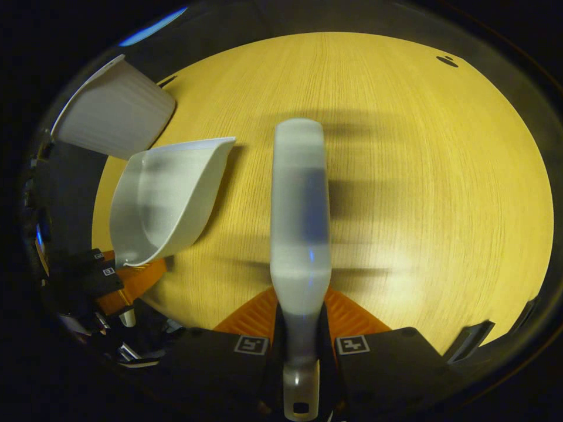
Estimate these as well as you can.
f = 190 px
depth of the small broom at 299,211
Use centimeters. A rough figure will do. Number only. 10
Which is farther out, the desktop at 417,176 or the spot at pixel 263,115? spot at pixel 263,115
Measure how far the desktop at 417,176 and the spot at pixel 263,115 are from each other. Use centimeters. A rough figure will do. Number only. 19
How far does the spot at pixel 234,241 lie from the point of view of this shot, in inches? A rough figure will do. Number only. 7
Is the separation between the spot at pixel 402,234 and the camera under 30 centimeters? yes
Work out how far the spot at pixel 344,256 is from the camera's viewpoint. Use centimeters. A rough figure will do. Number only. 15
